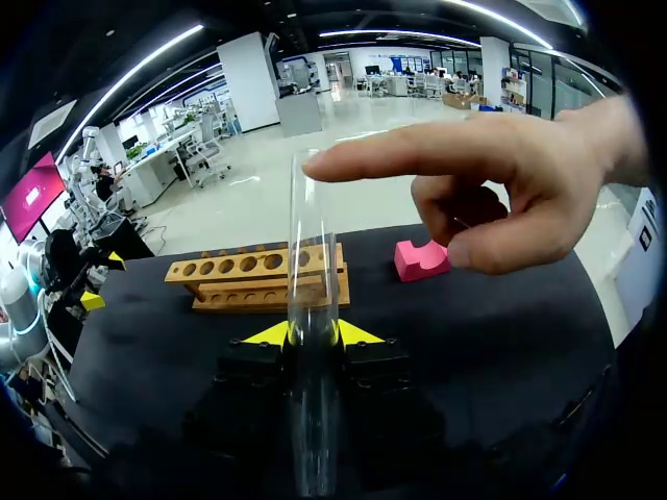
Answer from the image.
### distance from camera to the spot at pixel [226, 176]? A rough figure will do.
Approximately 108 in

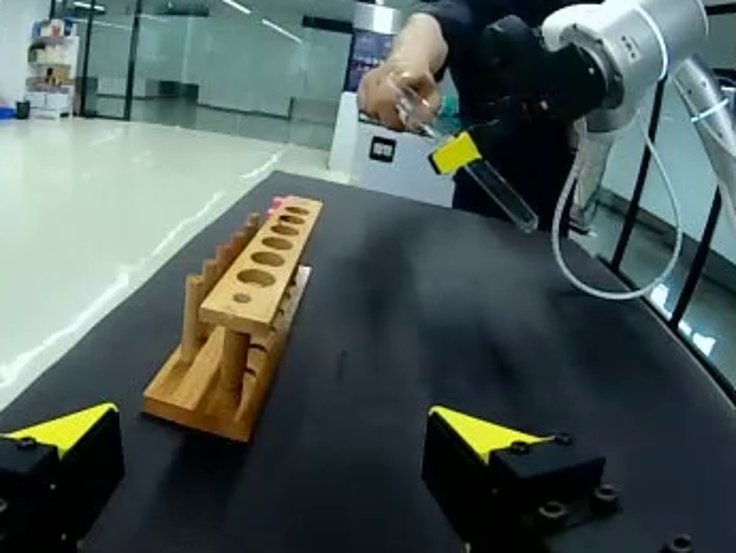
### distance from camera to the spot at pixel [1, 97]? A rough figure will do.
Approximately 181 in

